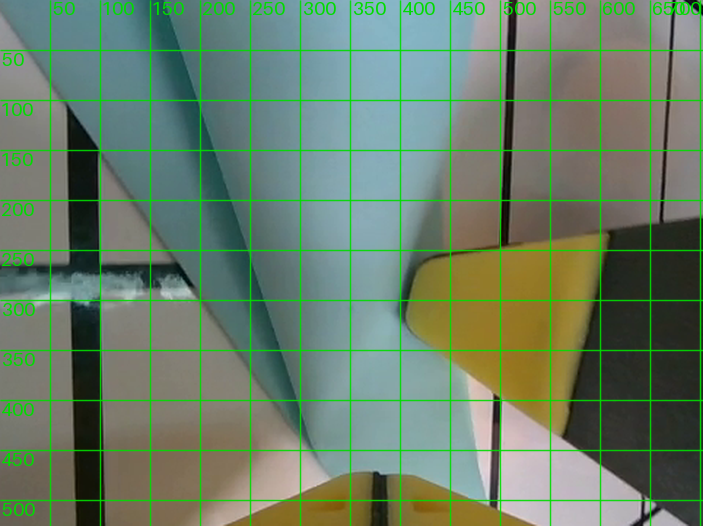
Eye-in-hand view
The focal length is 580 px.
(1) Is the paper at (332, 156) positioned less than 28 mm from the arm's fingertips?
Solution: No
